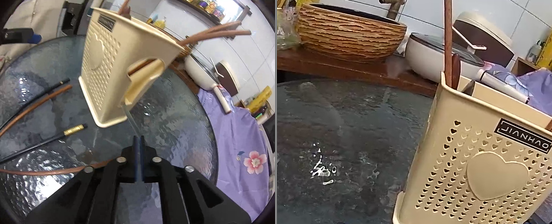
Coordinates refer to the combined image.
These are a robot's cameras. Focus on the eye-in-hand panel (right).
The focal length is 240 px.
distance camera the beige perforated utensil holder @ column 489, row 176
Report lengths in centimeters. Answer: About 19.2 cm.
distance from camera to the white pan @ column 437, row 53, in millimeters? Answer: The depth is 736 mm.
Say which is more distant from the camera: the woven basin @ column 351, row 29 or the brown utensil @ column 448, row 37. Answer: The woven basin, by depth.
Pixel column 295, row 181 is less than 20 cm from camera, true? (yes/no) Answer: no
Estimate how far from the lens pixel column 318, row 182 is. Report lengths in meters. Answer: About 0.258 m.
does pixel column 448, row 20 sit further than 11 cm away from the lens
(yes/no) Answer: yes
